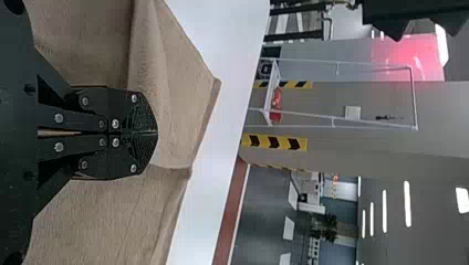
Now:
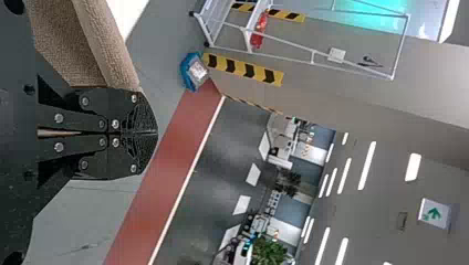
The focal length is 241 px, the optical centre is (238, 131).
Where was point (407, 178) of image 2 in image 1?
[461, 210]
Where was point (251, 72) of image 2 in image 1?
[276, 143]
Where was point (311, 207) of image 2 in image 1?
[356, 249]
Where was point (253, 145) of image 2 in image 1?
[282, 198]
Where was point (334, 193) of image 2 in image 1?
[379, 232]
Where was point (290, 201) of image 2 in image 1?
[331, 247]
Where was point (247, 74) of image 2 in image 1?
[272, 145]
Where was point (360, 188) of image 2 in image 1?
[408, 224]
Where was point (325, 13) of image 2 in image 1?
[331, 77]
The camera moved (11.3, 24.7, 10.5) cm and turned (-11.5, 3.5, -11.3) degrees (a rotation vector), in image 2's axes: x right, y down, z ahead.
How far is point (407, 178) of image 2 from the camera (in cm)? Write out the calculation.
In image 1: (461, 210)
Lens distortion: small
Corrected for the turn = (461, 210) rotated by (11.5, -3.5, 11.3) degrees = (411, 193)
Disparity in y = 193 - 178 = 15 px
Pixels from centre = 193 - 131 = 62 px
Depth = (focal length * move down - pixels from centre * move ahead) / disparity = (241 * 24.7 - 62 * 10.5) / 15 = (5952.7 - 651) / 15 = 5301.7 / 15 = 353.4 cm
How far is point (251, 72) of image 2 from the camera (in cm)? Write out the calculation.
In image 1: (276, 143)
Lens distortion: small
Corrected for the turn = (276, 143) rotated by (11.5, -3.5, 11.3) degrees = (263, 101)
Disparity in y = 101 - 72 = 29 px
Pixels from centre = 101 - 131 = -30 px
Depth = (focal length * move down - pixels from centre * move ahead) / disparity = (241 * 24.7 - (-30) * 10.5) / 29 = (5952.7 - (-315)) / 29 = 6267.7 / 29 = 216.1 cm
